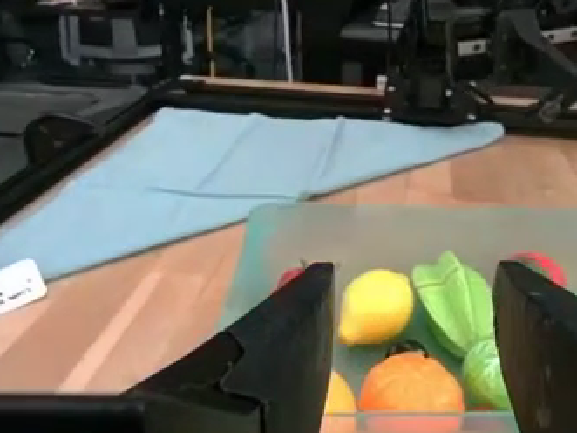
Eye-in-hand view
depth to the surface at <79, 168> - 0.609 meters.
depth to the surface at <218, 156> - 0.623 meters.
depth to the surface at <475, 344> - 0.319 meters.
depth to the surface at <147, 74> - 3.016 meters.
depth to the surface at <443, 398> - 0.266 meters.
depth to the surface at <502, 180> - 0.574 meters.
